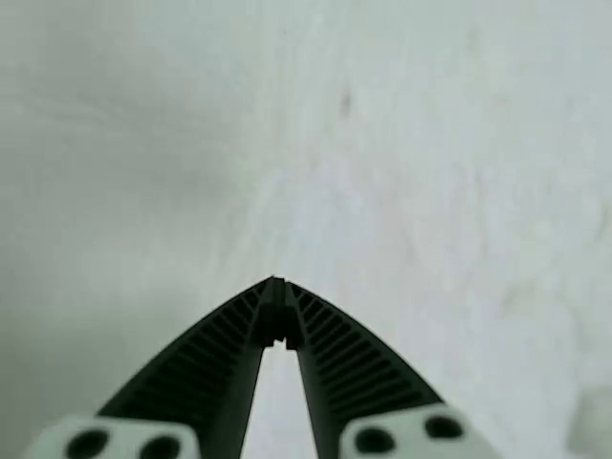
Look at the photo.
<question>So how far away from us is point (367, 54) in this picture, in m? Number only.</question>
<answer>0.177</answer>
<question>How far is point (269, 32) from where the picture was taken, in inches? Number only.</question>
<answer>7.0</answer>
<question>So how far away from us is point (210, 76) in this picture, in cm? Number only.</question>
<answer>17.9</answer>
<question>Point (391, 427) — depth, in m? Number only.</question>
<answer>0.075</answer>
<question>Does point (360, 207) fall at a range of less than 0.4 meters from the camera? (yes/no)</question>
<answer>yes</answer>
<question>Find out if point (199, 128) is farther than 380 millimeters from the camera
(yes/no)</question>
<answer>no</answer>
